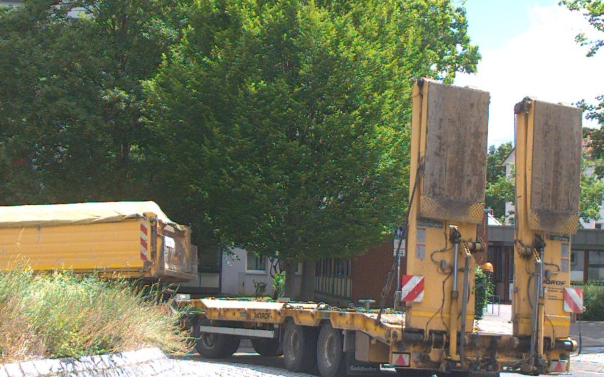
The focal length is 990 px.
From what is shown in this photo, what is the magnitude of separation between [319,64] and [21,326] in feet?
49.2

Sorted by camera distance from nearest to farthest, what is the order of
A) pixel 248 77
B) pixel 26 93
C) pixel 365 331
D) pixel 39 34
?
pixel 365 331 < pixel 248 77 < pixel 26 93 < pixel 39 34

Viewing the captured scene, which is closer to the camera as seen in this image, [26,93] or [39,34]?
[26,93]

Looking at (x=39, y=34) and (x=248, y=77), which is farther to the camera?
(x=39, y=34)

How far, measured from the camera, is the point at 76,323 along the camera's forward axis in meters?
9.37

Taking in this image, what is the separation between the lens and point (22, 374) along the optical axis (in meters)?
8.49

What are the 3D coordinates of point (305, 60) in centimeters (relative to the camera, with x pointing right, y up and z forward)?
(8, 287, 2332)

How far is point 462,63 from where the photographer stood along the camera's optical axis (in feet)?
113

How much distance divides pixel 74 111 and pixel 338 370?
632 inches

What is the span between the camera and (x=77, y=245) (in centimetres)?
2036

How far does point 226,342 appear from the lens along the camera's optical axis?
18779 millimetres

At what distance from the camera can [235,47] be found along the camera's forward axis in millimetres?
23770

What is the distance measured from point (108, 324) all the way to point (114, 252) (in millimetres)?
10528

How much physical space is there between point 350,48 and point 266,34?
2.05 m

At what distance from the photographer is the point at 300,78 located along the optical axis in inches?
1043

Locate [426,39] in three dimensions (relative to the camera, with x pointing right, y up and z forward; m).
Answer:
(3.85, 4.39, 30.56)

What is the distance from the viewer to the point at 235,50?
78.6ft

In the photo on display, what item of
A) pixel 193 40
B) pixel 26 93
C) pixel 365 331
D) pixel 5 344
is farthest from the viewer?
pixel 26 93

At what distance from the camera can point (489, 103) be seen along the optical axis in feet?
37.6

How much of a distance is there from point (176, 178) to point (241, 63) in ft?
12.2

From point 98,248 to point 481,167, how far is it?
36.1 ft

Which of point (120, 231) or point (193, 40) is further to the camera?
point (193, 40)

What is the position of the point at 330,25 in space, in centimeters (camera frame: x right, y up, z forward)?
(71, 375, 2397)
